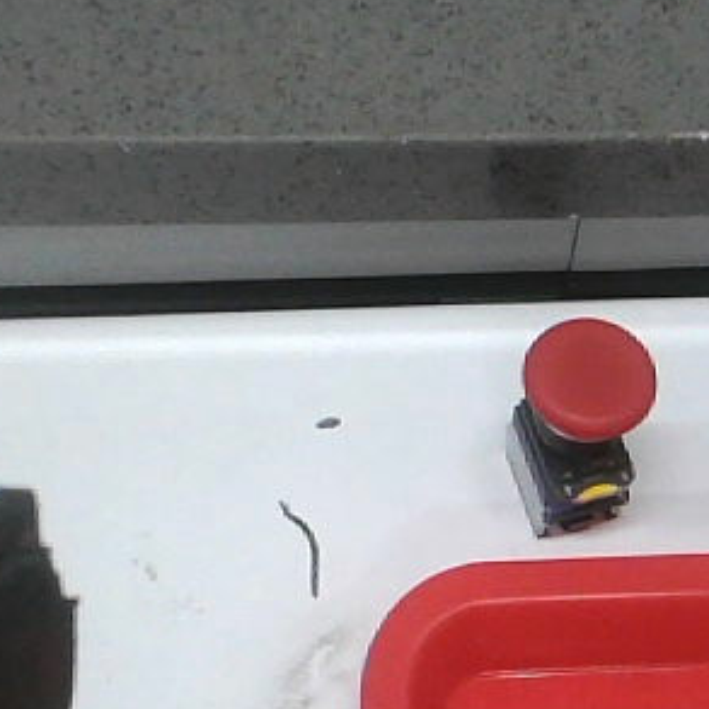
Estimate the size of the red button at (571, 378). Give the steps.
Physical size ≈ 3.7 cm
Opposite edges: (523, 378), (654, 378)
Size in the image = 654 - 523 = 131 px
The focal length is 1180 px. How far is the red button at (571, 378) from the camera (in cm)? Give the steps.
Depth = focal length · physical size / size in the image = 1180 · 3.7 / 131 = 33.3 cm
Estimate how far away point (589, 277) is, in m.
0.446
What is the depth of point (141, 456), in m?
0.396
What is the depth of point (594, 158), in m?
0.364
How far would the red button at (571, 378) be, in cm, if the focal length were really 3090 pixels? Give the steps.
Depth = focal length · physical size / size in the image = 3090 · 3.7 / 131 = 87.3 cm
